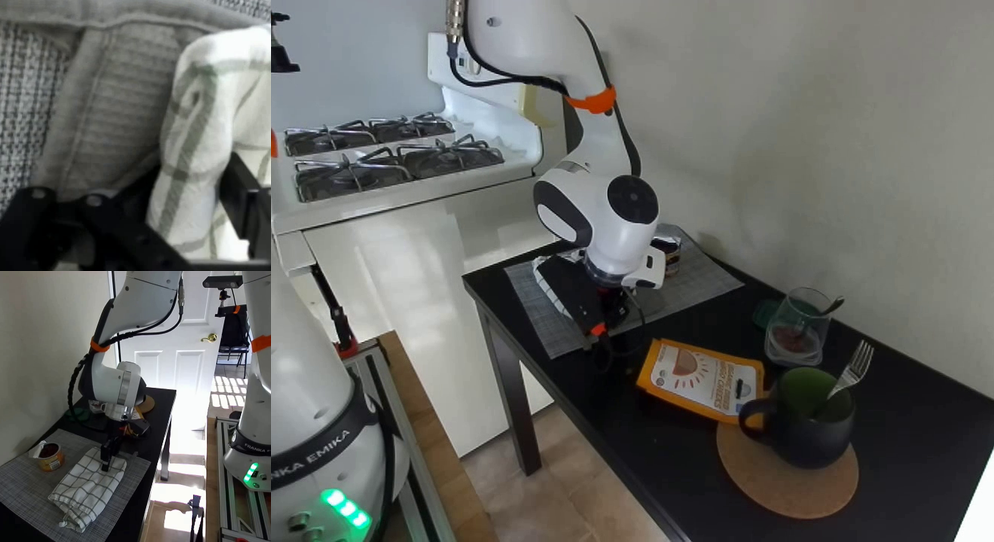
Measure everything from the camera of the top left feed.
Operator: Please tell me the depth of the point at column 0, row 120 as seen from the camera.
(A) 3.7 cm (B) 2.1 cm (C) 6.5 cm (D) 11.5 cm
Robot: D
Operator: distance from camera to the point at column 264, row 11?
(A) 10.9 cm (B) 30.1 cm (C) 21.4 cm (D) 15.3 cm
Robot: D
Operator: Give the 3D distance separating the white towel seen at column 191, row 190 and the point at column 184, row 223.
Robot: 1.3 cm
Operator: Which is closer to where the photo was taken from, the point at column 269, row 257 or the point at column 184, row 223?
(A) the point at column 184, row 223 (B) the point at column 269, row 257
Robot: B
